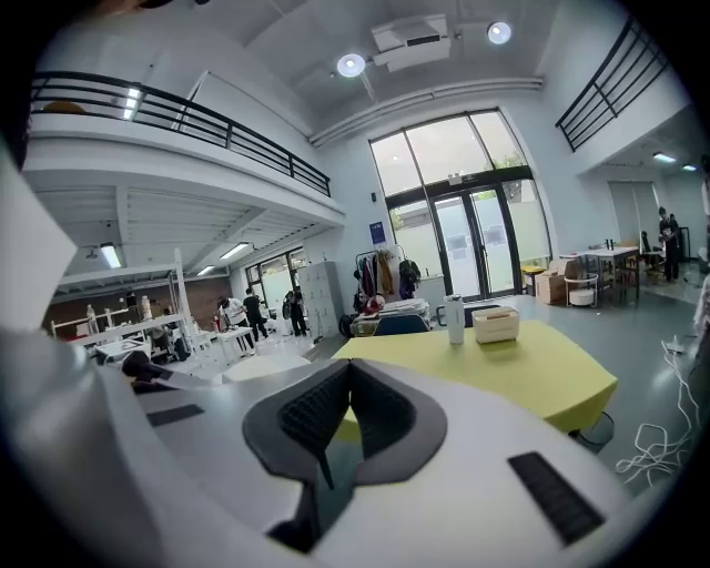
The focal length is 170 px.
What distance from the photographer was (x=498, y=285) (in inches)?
116.59

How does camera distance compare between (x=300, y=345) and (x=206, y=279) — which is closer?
(x=300, y=345)

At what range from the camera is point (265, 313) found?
18.268ft

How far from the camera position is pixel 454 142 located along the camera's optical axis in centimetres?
289.2

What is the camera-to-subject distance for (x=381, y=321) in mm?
1157

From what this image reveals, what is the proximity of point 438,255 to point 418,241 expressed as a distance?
54.2 cm

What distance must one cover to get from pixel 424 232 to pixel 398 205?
2.798ft

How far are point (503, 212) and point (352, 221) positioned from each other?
3392 millimetres

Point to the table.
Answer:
(520, 359)

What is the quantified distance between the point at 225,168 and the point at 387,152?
3.640 meters

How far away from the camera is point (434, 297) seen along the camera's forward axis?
3.075m

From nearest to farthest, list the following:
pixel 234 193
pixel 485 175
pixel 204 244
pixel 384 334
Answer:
pixel 384 334 < pixel 234 193 < pixel 485 175 < pixel 204 244

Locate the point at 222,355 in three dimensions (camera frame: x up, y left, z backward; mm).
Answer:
(-2008, 3553, -3577)

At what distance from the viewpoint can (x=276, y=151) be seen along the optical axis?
8.415 feet

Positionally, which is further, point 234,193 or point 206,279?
point 206,279

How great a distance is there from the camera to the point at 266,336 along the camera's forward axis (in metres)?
4.867

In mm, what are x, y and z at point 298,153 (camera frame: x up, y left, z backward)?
(2891, 1278, -3173)

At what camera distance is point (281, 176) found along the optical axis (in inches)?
83.15
